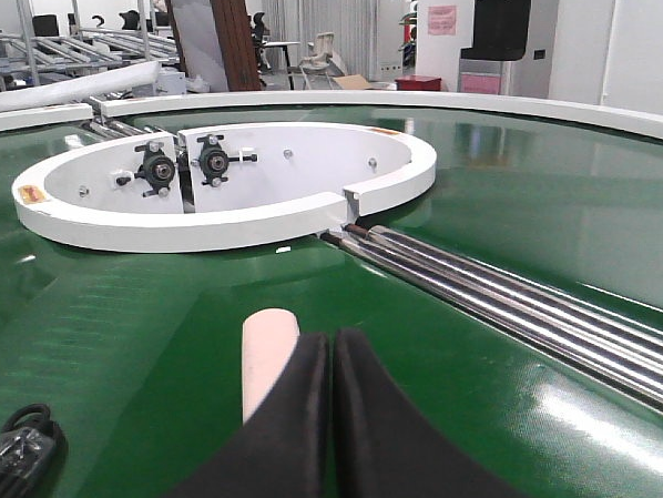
hey which is further back, the point at (238, 362) or the point at (93, 443)
Answer in a sentence. Answer: The point at (238, 362) is deeper.
Give an estimate of the distance between the point at (385, 385) and the point at (337, 325). (in cm) Tell me briefly. Answer: ~39.1 cm
Tell me the distance from the viewpoint to the point at (385, 385). (in cm) Tell me briefly. Answer: Somewhere near 9.4 cm.
hey which is further back, the point at (337, 325) or the point at (240, 234)
Answer in a sentence. Answer: The point at (240, 234) is deeper.
From the camera's viewpoint, is the point at (601, 304) closer in than the point at (307, 347)? Answer: No.
How much is the distance from the point at (238, 362) to the point at (307, 347)? (in cm) Tell me briefly. Answer: About 33.4 cm, straight-line.
